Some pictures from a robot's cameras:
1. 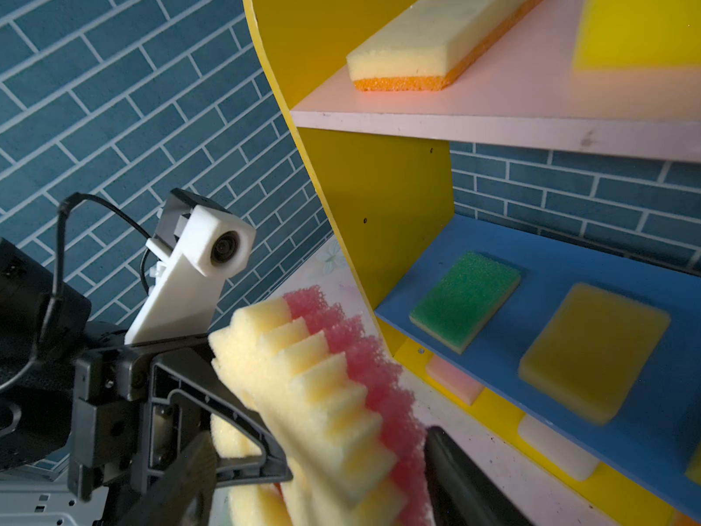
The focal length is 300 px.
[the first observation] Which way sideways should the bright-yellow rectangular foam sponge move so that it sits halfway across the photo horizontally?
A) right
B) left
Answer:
B)
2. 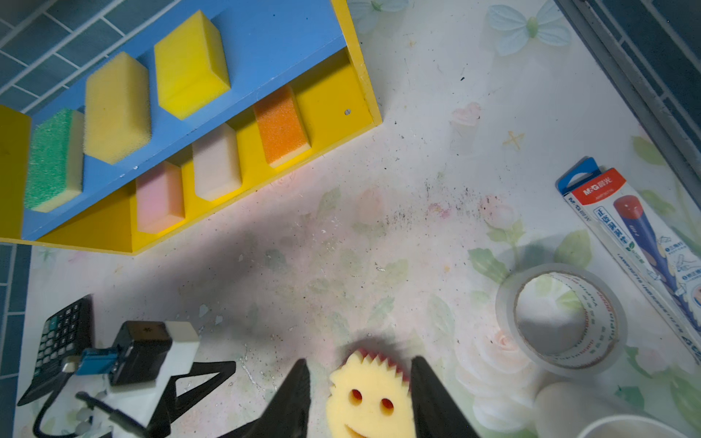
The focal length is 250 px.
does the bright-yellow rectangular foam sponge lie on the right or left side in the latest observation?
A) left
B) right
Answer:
A)
